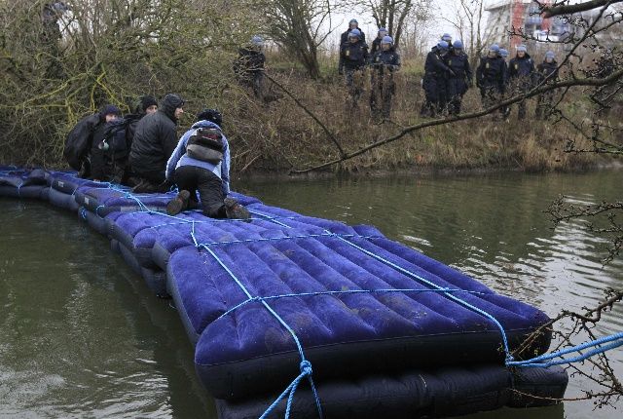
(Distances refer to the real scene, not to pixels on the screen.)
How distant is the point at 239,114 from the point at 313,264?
1129 centimetres

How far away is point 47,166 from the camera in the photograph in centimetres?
1404

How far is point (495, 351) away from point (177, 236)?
3.17 meters

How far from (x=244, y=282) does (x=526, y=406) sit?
2.07m

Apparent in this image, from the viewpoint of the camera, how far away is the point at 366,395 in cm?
405

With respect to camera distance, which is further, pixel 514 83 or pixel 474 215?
pixel 514 83

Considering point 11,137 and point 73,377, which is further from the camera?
point 11,137

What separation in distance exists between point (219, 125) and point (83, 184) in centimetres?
320

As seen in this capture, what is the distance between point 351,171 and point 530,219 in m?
6.70

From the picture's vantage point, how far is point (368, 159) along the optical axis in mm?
18406

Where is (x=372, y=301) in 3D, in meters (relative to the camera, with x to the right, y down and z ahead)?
(0.40, 0.60, 4.62)

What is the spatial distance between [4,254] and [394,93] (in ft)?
44.8

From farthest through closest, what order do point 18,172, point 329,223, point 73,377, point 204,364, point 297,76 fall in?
point 297,76
point 18,172
point 329,223
point 73,377
point 204,364

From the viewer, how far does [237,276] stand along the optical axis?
5.20 m

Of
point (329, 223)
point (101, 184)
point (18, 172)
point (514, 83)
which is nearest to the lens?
point (329, 223)

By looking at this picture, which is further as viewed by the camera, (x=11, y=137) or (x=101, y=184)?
(x=11, y=137)

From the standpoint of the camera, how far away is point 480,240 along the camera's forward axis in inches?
396

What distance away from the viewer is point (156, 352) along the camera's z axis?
5.45 metres

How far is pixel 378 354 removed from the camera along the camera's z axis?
4125mm

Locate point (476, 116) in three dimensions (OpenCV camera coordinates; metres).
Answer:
(0.66, -0.37, 2.83)

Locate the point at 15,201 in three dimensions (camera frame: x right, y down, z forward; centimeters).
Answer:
(-516, -14, 1224)

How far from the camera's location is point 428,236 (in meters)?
10.2

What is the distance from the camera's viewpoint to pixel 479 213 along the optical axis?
1244cm
